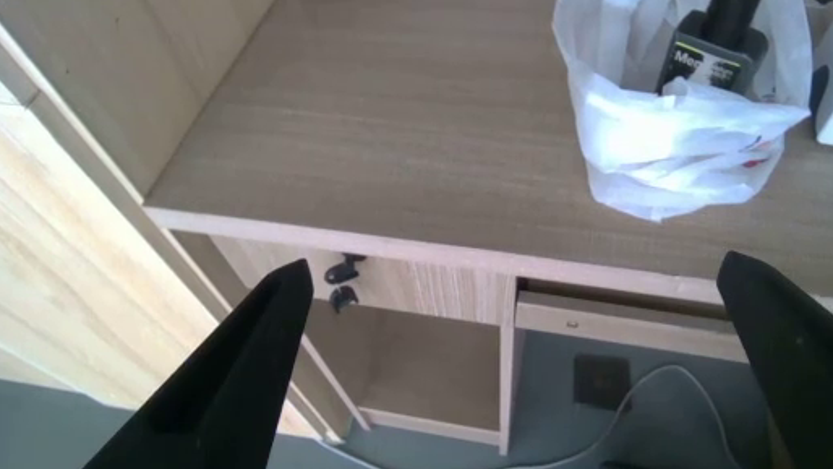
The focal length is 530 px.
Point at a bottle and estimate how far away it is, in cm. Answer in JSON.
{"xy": [717, 49], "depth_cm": 34.8}
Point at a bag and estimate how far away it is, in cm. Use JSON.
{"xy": [684, 146], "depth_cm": 35.3}
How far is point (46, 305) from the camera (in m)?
0.591
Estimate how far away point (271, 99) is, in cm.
48.0
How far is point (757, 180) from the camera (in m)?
0.359
